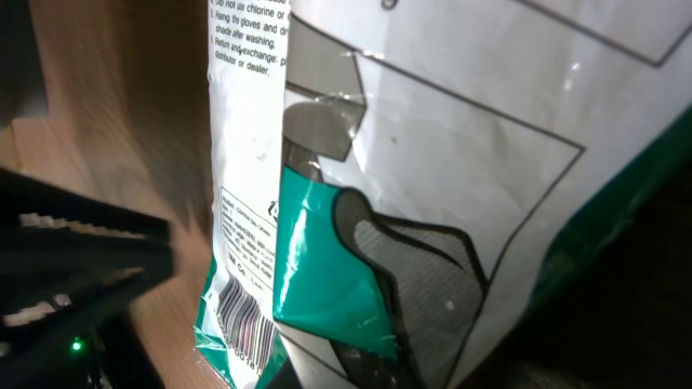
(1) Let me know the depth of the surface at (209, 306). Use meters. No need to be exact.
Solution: 0.15 metres.
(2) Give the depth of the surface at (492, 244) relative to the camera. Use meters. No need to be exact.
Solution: 0.06 metres.
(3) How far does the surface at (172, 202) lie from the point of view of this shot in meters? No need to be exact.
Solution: 0.19 metres.
